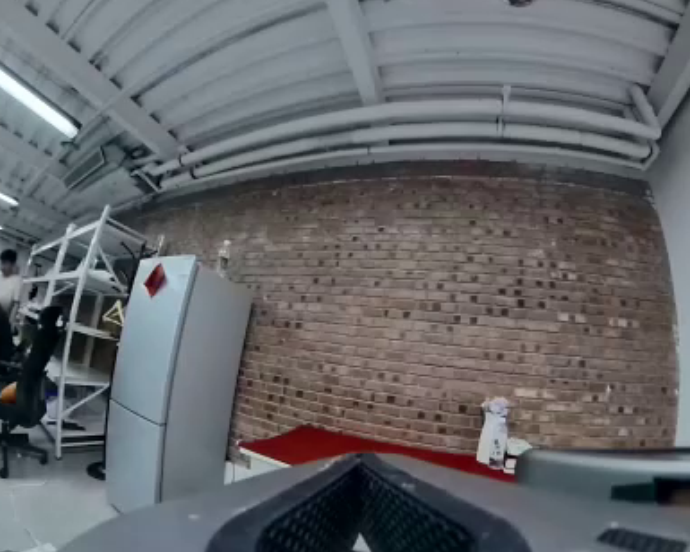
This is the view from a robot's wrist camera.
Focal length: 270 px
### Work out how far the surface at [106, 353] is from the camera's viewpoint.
I'd estimate 216.0 cm.

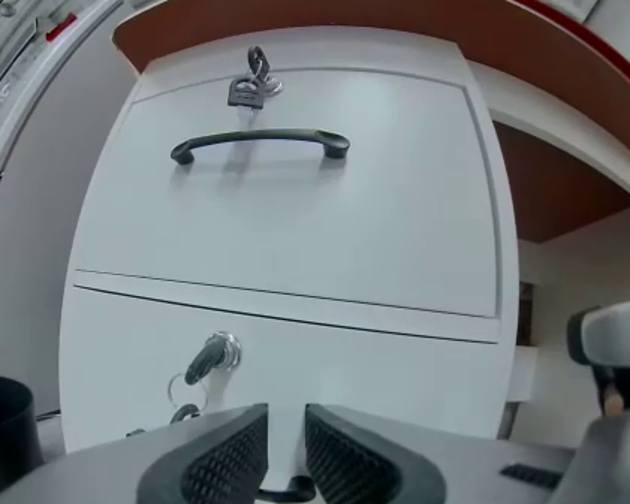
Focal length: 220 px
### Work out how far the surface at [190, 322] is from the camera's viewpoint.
I'd estimate 11.3 cm.

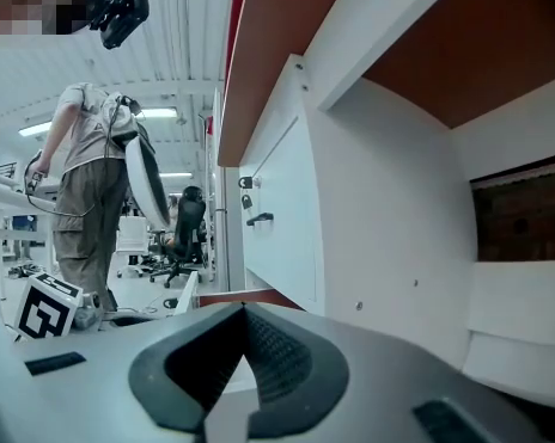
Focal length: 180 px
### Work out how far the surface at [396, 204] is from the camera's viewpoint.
I'd estimate 18.5 cm.

